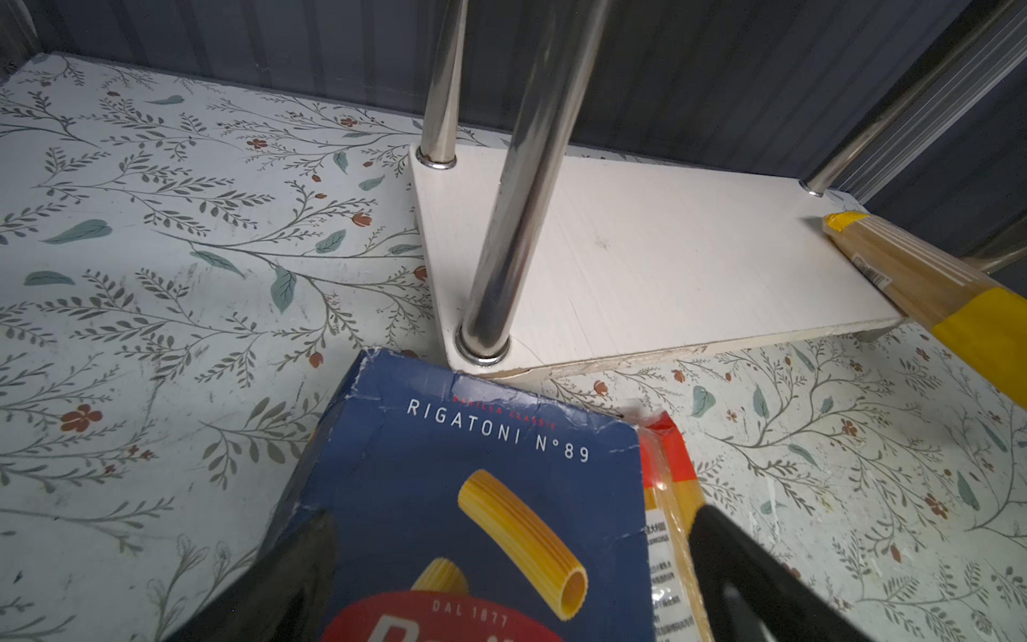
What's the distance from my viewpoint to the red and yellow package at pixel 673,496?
Along the camera's viewing axis, the red and yellow package at pixel 673,496 is 0.198 m out.
